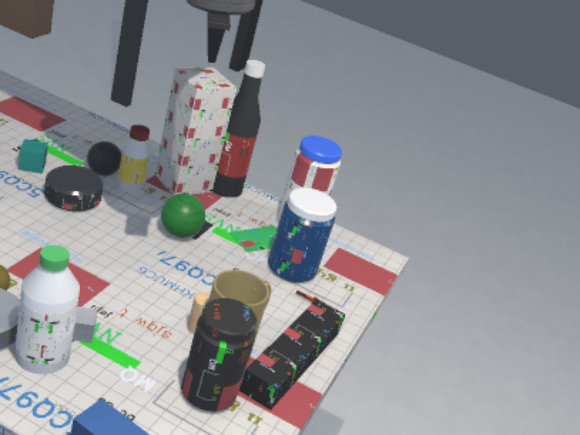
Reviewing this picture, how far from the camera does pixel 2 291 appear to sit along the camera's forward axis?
92.8cm

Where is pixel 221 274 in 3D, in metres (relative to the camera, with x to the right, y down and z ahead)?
(-0.084, 0.070, 0.954)

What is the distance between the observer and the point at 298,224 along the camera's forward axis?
1.103m

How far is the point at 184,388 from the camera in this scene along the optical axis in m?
0.900

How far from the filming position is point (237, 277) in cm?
97.2

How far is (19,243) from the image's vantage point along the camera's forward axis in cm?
107.0

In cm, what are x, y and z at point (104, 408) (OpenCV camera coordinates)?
(-19.6, 20.2, 82.5)

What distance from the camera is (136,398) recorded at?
2.916ft

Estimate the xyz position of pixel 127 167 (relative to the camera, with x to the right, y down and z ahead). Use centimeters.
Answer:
(-25.7, -7.9, 123.0)

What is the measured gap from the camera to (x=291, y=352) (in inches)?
38.04

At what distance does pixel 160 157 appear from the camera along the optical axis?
4.242 feet

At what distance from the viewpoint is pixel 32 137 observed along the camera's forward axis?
1.315 metres
